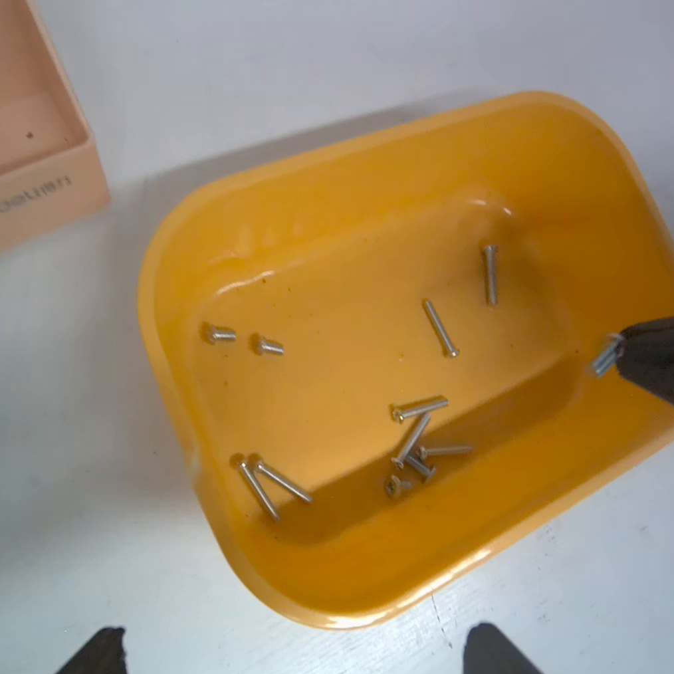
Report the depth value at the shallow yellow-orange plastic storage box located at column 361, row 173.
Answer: 19.9cm
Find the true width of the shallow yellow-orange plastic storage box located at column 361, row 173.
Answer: 16.5cm
